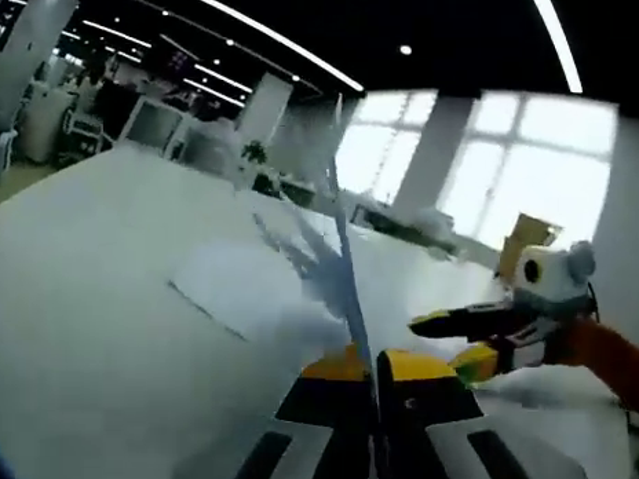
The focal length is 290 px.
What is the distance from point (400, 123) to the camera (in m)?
3.801

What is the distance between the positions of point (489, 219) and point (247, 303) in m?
2.792

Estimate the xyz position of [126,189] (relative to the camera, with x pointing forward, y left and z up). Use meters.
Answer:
(0.392, 0.321, 0.071)

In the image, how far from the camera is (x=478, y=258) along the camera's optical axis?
247.3cm

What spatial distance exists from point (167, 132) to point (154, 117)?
0.132 metres

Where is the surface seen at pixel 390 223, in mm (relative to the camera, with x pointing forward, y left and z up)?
(2944, -735, 162)

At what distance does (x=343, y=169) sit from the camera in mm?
4585

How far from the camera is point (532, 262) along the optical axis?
0.756 feet

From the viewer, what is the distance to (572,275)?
0.659ft

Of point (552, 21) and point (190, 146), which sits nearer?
point (552, 21)

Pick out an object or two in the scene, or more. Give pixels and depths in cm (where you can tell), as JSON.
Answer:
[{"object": "table", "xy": [57, 296]}, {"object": "white sheet", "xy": [343, 229]}, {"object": "flat paper", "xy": [243, 282], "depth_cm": 29.0}]

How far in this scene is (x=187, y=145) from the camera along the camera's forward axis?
86.05 inches

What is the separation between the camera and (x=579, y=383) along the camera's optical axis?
251mm

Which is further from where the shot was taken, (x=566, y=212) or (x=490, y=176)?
(x=490, y=176)

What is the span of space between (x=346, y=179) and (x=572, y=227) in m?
3.296

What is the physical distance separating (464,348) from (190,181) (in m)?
0.717

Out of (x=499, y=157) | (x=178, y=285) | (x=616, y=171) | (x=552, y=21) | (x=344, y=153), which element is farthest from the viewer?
(x=344, y=153)

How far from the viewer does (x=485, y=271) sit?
1655 mm
